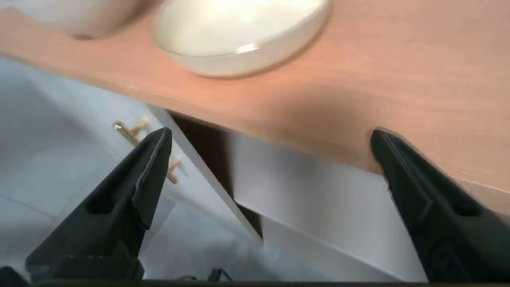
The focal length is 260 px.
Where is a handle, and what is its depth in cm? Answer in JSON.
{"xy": [130, 132], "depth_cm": 33.2}
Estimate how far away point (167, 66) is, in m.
0.21
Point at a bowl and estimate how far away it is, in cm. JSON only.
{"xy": [227, 38], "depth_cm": 21.7}
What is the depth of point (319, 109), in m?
0.15
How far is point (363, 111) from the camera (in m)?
0.14
